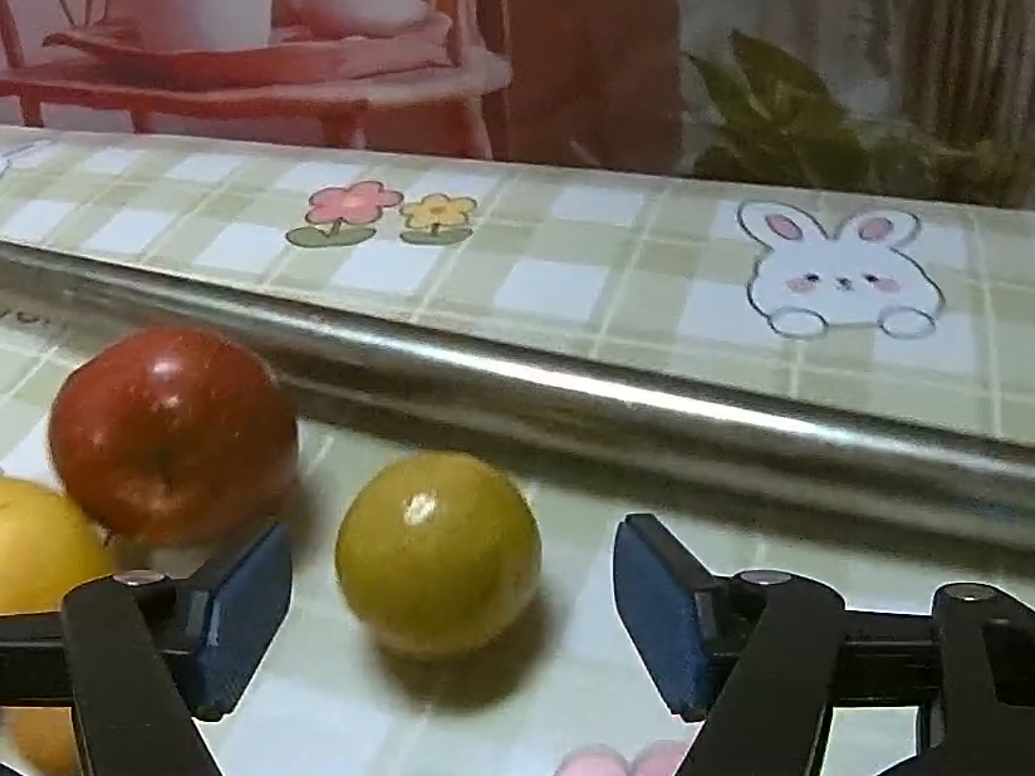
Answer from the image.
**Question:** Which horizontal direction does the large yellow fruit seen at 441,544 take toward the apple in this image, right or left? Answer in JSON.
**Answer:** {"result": "left"}

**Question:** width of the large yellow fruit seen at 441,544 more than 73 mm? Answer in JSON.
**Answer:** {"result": false}

